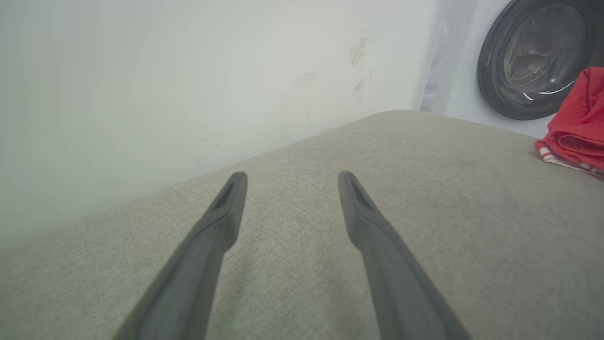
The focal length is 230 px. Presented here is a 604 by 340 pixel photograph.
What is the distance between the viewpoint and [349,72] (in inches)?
24.42

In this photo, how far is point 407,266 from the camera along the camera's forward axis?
63 millimetres

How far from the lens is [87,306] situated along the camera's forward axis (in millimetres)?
124

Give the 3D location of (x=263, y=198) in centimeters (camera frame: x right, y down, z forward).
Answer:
(-3.5, 3.3, 21.4)

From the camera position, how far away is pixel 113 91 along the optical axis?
0.300 metres

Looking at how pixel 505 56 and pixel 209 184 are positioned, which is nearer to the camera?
pixel 209 184

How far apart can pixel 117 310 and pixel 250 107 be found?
0.380 meters

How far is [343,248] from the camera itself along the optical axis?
159 millimetres

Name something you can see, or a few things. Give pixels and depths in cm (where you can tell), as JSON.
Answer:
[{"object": "garment", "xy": [578, 123]}, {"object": "pale wall", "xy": [188, 85], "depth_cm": 36.3}, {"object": "dark round door", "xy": [532, 56], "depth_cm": 66.6}]

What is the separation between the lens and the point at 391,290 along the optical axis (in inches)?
2.37

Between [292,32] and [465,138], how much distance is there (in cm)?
36.9

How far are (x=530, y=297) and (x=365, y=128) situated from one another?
304mm

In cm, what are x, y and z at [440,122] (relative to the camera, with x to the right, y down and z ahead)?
(25.9, -7.5, 42.2)

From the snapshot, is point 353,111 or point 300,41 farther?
point 353,111

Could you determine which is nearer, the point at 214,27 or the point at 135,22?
the point at 135,22

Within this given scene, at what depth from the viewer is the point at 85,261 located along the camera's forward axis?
154 millimetres

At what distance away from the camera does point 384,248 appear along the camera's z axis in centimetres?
7.0

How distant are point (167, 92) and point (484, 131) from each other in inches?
20.36
